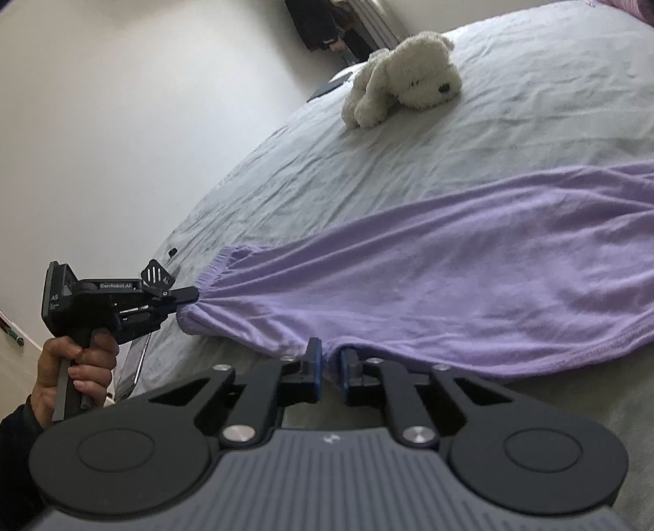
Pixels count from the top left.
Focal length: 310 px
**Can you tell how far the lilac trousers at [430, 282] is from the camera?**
0.189 meters

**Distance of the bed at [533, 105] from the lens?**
0.254 meters

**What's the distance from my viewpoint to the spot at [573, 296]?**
0.115 meters

